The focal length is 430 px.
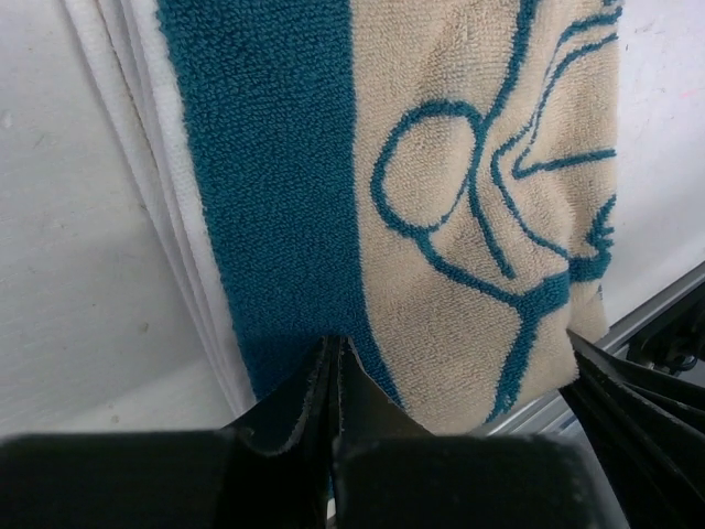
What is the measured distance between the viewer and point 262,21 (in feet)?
0.324

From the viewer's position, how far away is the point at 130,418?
0.148 metres

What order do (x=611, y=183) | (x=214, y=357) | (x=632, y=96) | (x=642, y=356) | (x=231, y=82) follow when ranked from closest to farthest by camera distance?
(x=231, y=82) < (x=214, y=357) < (x=611, y=183) < (x=632, y=96) < (x=642, y=356)

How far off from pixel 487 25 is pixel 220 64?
0.259 ft

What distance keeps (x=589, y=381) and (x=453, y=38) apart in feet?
0.443

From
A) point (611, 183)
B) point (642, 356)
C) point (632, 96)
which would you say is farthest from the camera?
point (642, 356)

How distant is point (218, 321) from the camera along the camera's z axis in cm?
12.8

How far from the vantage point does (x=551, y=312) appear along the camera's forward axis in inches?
6.91

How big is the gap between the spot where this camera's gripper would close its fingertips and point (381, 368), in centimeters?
2.7

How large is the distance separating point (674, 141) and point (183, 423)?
0.321 meters

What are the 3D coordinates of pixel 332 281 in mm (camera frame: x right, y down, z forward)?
(-9, 4, 143)

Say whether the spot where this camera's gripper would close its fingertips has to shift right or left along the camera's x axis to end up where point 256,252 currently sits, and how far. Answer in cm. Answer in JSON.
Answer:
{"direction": "left", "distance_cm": 2.2}

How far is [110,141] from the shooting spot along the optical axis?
112mm

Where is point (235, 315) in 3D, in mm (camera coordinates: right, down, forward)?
(-38, 14, 129)

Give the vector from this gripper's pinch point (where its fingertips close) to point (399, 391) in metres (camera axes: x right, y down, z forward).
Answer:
(0.024, 0.024, 0.021)

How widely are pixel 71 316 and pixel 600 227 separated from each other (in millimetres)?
198

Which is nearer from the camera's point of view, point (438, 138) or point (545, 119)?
point (438, 138)

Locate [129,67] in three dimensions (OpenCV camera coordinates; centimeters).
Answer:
(-5.8, -5.0, 10.7)

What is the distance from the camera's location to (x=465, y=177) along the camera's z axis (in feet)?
0.499

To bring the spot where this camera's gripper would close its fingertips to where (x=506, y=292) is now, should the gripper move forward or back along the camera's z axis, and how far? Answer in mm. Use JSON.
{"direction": "forward", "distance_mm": 23}

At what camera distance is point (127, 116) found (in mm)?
112

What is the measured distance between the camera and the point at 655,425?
0.145 metres

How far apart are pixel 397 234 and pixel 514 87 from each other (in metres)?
0.062

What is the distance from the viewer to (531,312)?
0.174 metres

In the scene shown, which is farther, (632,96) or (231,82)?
(632,96)

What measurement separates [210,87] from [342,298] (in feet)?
0.252
